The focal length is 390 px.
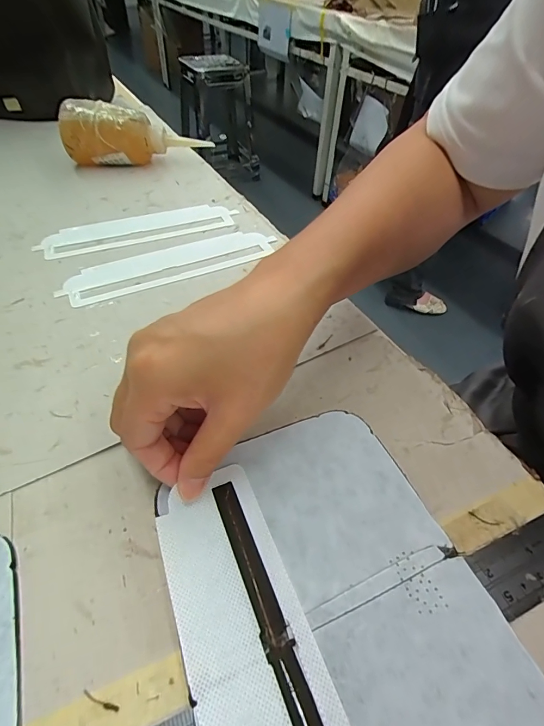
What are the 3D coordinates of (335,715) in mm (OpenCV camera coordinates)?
(25, 137, 150)

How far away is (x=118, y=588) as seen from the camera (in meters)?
0.180

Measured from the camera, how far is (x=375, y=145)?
1.519 meters

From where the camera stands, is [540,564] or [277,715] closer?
[277,715]

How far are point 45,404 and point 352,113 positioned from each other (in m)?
1.718

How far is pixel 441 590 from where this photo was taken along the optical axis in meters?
0.178

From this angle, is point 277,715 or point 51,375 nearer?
point 277,715

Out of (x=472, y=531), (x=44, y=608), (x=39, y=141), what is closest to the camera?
(x=44, y=608)

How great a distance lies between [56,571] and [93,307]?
7.47 inches

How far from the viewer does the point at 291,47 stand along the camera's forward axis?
1.689 meters

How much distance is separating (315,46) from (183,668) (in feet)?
6.528

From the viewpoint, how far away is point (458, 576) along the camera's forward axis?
18.1cm

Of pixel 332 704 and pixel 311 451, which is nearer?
pixel 332 704

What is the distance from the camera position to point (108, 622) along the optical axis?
0.171 meters

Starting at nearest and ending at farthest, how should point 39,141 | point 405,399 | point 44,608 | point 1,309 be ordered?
point 44,608 < point 405,399 < point 1,309 < point 39,141

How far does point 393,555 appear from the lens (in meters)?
0.188

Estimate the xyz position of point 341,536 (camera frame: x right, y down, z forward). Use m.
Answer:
(0.035, 0.087, 0.195)

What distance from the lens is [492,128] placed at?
23.1 cm

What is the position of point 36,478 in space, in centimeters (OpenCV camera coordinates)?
(-12.9, 6.4, 21.3)

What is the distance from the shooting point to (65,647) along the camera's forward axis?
0.541ft

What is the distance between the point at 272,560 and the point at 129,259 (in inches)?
10.89

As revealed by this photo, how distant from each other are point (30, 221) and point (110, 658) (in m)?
0.388

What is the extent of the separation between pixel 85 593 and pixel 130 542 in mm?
27
